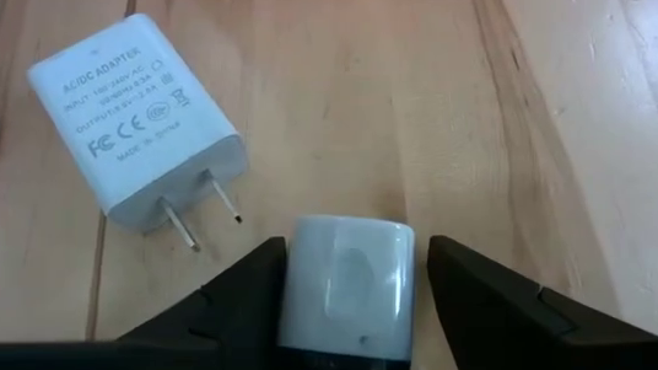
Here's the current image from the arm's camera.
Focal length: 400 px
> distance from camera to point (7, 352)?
35 mm
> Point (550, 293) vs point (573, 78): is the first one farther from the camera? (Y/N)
N
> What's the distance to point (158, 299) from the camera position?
110 mm
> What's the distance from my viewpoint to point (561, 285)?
112 mm
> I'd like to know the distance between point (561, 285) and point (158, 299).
113 mm
